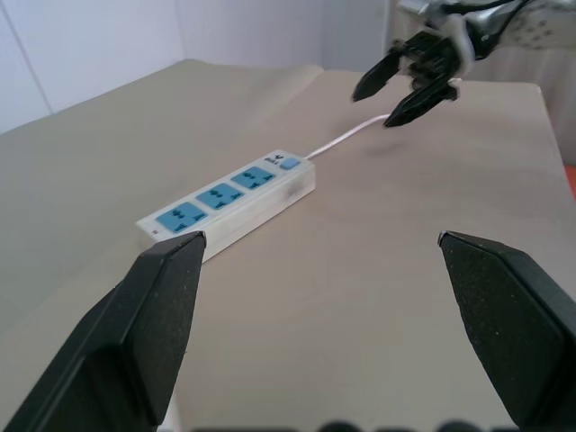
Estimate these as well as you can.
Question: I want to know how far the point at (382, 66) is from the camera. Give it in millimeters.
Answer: 419 millimeters

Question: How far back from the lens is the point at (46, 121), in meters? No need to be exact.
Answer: 0.66 meters

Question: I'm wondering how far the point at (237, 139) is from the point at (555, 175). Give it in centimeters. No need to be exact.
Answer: 40 centimeters

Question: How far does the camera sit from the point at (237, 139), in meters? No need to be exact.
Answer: 0.52 meters

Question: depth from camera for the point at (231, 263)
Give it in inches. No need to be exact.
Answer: 12 inches

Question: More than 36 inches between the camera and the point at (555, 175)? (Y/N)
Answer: N

